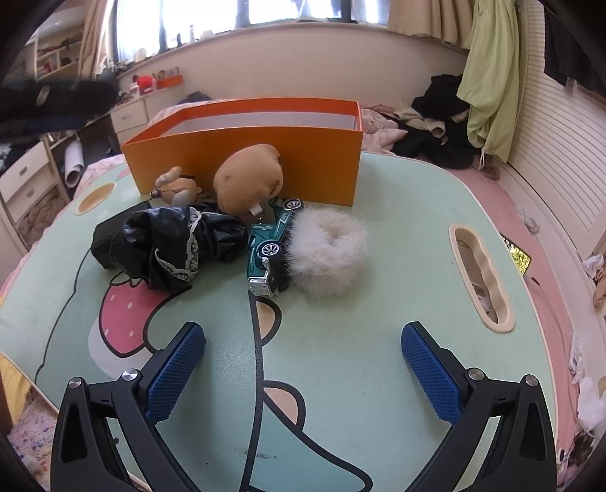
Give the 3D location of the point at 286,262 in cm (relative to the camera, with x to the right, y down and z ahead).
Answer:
(-1.1, 0.3, 13.1)

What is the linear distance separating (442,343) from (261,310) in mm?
112

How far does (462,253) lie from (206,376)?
0.677ft

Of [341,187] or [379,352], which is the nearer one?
[379,352]

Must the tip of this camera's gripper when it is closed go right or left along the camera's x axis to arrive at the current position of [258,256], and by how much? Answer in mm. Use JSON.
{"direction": "left", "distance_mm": 28}

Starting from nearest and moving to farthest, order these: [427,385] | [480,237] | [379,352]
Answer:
[427,385] < [379,352] < [480,237]

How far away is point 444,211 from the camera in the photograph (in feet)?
0.65

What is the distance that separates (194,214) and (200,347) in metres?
0.08

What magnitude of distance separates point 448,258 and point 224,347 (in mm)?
169

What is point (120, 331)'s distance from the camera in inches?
4.64

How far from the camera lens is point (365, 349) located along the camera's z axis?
0.383 ft

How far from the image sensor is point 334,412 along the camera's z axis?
0.10 metres

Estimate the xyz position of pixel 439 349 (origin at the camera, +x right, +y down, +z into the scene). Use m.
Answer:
(0.059, 0.041, 0.083)

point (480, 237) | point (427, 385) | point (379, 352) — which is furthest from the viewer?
point (480, 237)

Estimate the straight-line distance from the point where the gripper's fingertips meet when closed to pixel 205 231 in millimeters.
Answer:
82

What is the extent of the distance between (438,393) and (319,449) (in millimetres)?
61

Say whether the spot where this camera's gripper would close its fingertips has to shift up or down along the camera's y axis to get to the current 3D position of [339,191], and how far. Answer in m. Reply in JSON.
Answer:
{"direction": "up", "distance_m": 0.090}

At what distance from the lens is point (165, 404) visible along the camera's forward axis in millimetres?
63

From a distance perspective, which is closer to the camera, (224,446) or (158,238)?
(224,446)

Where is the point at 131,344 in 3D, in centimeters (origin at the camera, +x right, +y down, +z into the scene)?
(-11.5, 5.8, 11.3)

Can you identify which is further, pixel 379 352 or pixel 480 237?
pixel 480 237

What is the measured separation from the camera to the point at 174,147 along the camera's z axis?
169mm

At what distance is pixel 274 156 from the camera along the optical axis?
0.15 metres

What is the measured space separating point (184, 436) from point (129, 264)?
0.11 meters

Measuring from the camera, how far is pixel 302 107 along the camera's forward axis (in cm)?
24.1

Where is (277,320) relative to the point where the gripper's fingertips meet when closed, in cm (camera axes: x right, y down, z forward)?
(-1.7, 0.1, 0.3)

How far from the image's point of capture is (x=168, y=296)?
0.14 meters
